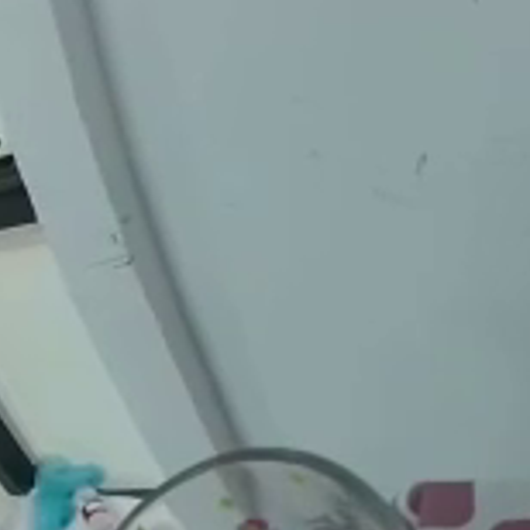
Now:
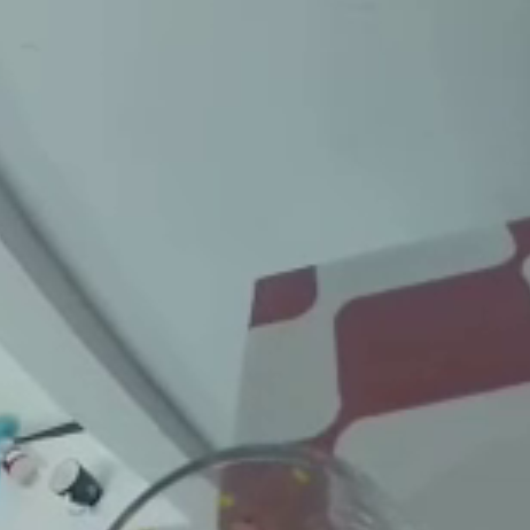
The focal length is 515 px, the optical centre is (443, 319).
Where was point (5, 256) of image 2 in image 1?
[168, 365]
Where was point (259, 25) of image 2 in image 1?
[433, 234]
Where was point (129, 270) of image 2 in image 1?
[269, 397]
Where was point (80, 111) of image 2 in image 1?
[264, 267]
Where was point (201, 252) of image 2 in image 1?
[337, 398]
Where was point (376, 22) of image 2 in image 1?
out of view
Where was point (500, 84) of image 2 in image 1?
out of view
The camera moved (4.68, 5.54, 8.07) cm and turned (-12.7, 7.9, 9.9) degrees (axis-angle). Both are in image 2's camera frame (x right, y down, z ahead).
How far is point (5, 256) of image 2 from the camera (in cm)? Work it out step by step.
Same point in image 1: (168, 365)
Lens distortion: too large to triangulate
Estimated depth ~ 39.9 cm
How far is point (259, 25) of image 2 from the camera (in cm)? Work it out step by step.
Same point in image 1: (433, 234)
Lens distortion: too large to triangulate
Estimated depth ~ 35.4 cm
